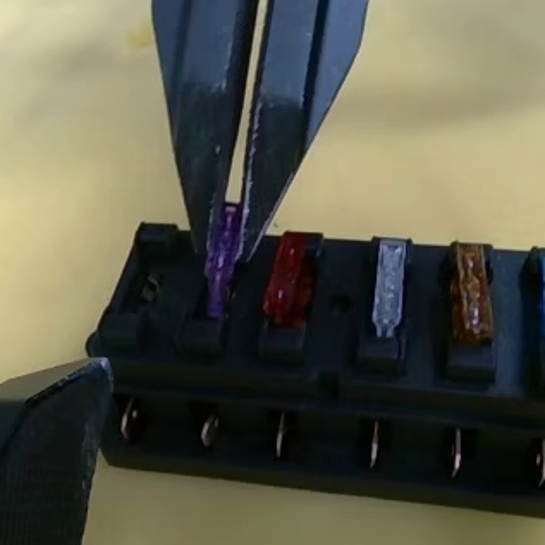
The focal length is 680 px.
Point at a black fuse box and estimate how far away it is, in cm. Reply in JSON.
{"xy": [325, 404], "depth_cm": 12.2}
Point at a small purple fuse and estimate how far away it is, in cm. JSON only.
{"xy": [226, 246], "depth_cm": 12.4}
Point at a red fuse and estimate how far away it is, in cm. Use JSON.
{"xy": [286, 301], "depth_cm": 12.1}
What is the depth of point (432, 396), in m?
0.116
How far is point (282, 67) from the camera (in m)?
0.112
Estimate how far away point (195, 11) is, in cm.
11.3
